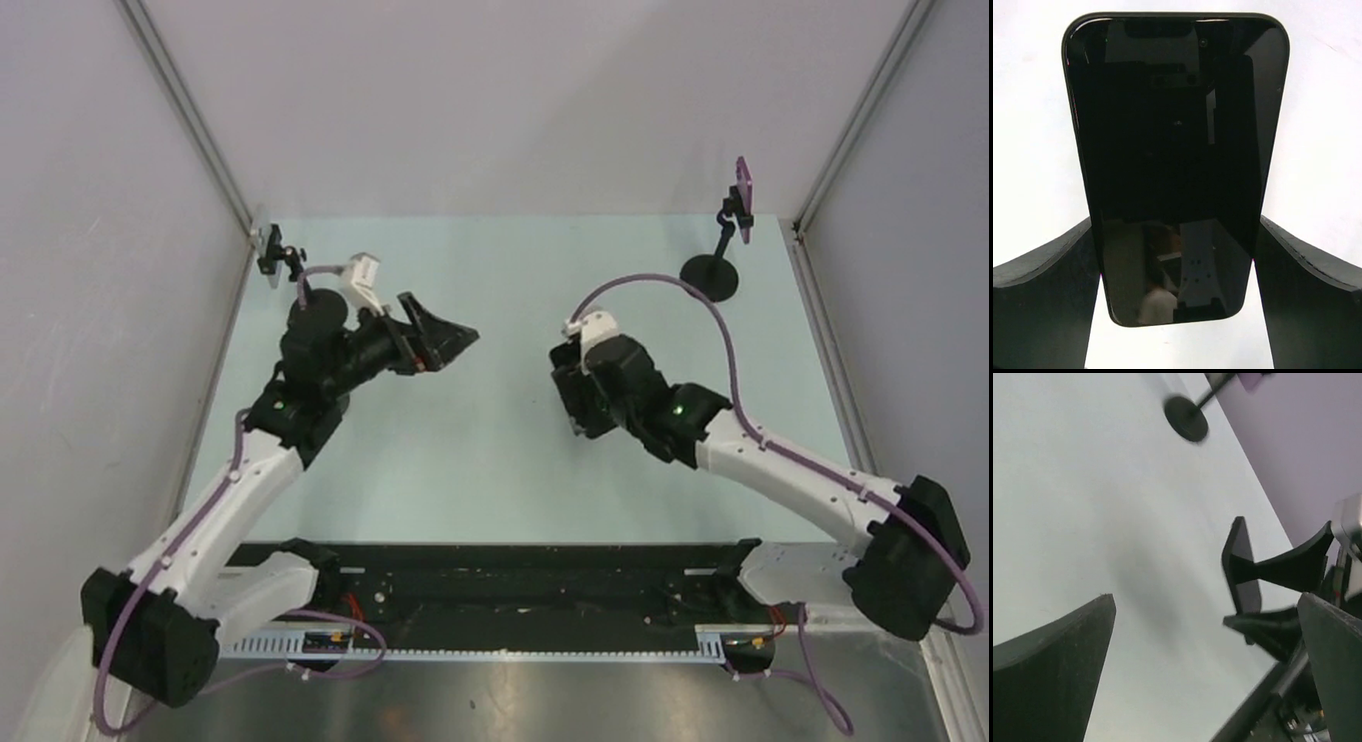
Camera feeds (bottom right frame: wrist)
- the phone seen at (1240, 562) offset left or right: 3.7 cm right
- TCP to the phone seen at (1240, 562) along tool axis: 13.7 cm
